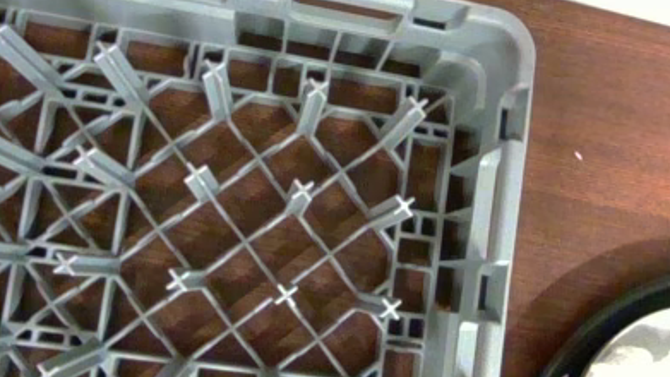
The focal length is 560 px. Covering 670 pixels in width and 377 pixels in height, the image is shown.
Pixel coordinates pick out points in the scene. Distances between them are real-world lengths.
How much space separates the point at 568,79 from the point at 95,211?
0.341 meters

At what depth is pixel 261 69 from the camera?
37.3cm

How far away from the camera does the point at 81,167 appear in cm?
31.7

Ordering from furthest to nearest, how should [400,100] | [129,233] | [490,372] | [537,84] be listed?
[537,84] → [400,100] → [129,233] → [490,372]

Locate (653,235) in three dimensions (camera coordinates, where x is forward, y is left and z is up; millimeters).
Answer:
(404, -235, -35)

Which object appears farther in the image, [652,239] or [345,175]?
[652,239]

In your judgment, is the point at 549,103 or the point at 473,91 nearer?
the point at 473,91

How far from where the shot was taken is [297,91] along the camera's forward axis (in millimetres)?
373

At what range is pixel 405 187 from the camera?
371 millimetres

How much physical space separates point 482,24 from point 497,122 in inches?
2.07

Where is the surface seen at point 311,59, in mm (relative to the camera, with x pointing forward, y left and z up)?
(374, 16, 84)

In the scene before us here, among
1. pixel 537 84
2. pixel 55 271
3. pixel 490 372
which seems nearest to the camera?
pixel 490 372

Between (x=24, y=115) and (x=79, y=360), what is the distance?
15.4cm

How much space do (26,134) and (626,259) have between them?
1.361 feet

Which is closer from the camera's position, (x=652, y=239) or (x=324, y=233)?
(x=324, y=233)

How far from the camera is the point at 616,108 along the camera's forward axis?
416 mm

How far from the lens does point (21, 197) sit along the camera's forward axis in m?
0.341

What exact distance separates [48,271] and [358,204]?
196 mm

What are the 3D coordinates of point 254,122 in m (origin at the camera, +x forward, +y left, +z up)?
(0.369, 0.052, 0.042)

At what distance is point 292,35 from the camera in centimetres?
35.2

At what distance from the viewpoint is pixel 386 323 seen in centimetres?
35.4

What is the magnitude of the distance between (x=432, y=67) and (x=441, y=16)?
51 millimetres

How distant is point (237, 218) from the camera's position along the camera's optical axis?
0.359 metres
